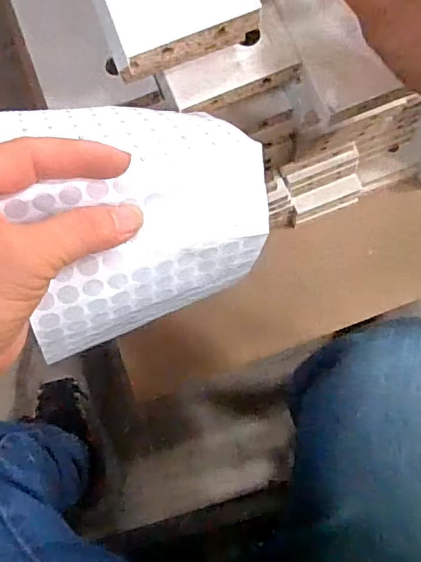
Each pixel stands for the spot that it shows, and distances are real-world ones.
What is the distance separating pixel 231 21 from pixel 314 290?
0.38m

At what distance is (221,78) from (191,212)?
10.0 cm

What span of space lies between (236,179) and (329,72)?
99mm

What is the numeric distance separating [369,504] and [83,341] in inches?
6.68

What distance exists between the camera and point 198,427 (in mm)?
693

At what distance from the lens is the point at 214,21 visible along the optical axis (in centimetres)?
26.2

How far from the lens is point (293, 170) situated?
1.641 feet

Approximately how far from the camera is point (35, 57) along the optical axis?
0.35m

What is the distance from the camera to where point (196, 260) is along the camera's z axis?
0.25 metres

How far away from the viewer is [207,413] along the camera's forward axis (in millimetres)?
692

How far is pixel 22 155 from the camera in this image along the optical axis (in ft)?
0.64

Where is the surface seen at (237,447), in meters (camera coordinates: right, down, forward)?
(0.036, 0.226, 0.686)

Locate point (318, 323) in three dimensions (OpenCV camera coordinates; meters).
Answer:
(0.126, 0.050, 0.591)

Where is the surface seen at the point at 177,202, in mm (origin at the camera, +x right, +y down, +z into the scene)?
(-15, -36, 230)

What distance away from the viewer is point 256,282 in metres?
0.60

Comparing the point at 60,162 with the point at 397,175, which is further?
the point at 397,175

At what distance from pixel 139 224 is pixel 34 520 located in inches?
9.06

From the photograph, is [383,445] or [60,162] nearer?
[60,162]

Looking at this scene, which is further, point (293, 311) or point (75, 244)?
point (293, 311)

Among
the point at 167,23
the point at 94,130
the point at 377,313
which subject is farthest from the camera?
the point at 377,313

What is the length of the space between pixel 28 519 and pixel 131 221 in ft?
0.74

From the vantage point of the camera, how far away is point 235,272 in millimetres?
280

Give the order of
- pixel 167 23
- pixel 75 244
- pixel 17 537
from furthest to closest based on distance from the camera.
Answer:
pixel 17 537, pixel 167 23, pixel 75 244
